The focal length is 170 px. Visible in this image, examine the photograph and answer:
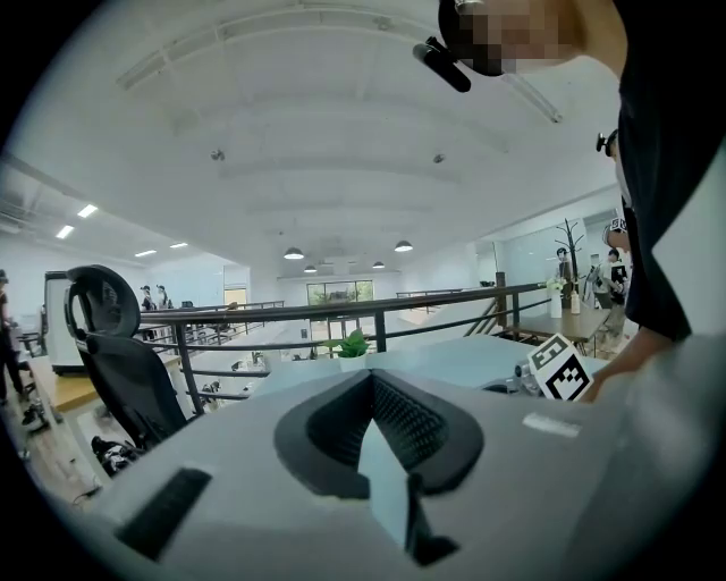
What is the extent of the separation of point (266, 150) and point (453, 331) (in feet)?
15.214

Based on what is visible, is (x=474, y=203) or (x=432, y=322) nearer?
(x=432, y=322)

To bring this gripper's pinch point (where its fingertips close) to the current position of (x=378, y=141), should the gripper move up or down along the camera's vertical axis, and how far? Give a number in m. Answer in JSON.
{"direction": "up", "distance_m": 2.711}

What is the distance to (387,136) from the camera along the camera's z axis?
241.6 cm

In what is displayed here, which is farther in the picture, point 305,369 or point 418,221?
point 418,221

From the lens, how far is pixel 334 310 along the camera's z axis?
3.288 feet

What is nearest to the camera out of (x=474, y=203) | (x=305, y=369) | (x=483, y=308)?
(x=305, y=369)

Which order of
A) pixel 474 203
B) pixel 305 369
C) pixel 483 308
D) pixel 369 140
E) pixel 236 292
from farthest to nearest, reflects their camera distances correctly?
1. pixel 236 292
2. pixel 474 203
3. pixel 483 308
4. pixel 369 140
5. pixel 305 369

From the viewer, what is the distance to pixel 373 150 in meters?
2.740

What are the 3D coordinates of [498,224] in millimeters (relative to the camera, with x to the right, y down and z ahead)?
(2878, -1415, 3074)

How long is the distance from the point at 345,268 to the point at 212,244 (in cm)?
430.1

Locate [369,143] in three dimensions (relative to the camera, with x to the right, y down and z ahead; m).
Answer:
(0.044, -2.646, 2.567)

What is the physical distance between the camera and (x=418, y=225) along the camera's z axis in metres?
5.667

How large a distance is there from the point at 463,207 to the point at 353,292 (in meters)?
4.635

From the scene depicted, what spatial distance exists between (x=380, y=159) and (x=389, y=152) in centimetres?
24.9

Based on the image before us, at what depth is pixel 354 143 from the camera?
2.550 m

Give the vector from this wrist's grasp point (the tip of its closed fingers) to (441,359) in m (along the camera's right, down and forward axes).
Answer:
(0.345, 0.279, 0.626)

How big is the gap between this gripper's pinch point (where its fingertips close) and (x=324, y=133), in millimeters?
3483

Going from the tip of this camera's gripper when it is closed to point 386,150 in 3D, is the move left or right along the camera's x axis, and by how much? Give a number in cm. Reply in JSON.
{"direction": "right", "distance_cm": 36.4}

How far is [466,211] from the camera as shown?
151.30 inches

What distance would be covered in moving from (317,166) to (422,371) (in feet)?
12.893

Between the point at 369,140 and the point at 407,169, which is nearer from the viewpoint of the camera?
the point at 369,140

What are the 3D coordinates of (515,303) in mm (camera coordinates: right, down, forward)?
(1467, 147, 1376)

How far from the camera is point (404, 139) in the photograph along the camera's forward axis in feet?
8.066

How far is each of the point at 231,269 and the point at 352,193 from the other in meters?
4.523

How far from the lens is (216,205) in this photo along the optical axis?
9.303ft

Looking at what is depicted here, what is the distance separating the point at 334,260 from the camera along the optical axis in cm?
628.1
